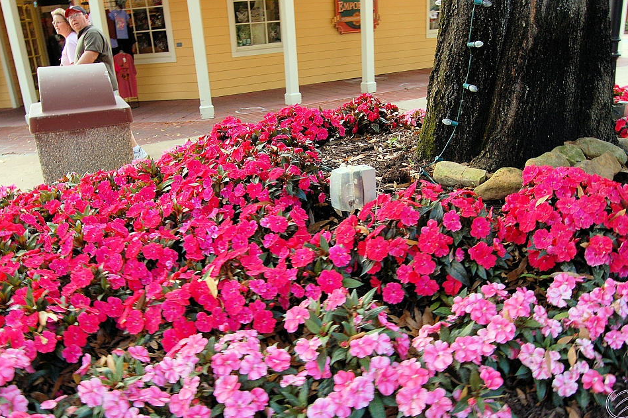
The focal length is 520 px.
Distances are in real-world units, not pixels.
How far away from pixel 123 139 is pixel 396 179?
2536mm

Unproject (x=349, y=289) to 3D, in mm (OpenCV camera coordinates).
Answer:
(144, 322, 2098)

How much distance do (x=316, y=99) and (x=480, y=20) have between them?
6812 mm

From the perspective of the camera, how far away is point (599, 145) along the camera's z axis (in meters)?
2.87

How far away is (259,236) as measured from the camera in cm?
235

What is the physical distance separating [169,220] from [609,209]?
1.95 metres

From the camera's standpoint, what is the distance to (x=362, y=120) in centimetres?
434

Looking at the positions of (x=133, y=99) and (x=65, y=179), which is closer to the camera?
(x=65, y=179)

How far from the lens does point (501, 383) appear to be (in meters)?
1.57

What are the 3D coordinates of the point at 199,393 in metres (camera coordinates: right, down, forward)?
(-0.34, 0.55, 1.57)

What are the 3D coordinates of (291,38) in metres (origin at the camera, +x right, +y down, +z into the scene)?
(-0.38, -2.84, 8.71)

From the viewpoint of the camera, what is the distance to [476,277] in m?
2.10

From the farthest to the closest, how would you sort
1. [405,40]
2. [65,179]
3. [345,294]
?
[405,40]
[65,179]
[345,294]

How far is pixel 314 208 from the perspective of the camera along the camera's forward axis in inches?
109

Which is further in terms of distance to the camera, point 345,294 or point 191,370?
point 345,294

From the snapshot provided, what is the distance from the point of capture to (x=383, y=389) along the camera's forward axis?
60.9 inches

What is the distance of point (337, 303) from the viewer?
1.76 meters

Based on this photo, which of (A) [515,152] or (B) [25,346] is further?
(A) [515,152]

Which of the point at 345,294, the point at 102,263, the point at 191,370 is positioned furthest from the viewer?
the point at 102,263

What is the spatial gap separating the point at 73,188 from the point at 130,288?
150cm

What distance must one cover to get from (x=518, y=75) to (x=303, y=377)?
204cm

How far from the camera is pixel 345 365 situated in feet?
5.36

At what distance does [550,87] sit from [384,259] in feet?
4.85
